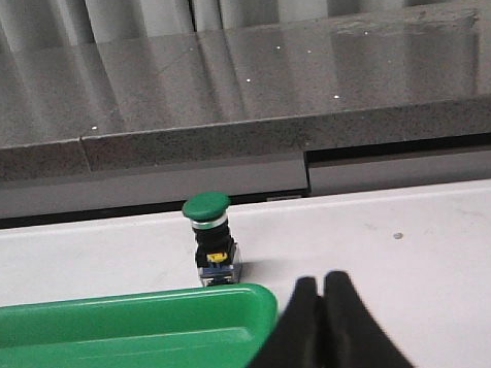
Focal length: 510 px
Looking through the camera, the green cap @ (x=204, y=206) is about 40.4cm away.
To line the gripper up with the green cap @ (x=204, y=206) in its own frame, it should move 9.5cm left and 9.5cm down.
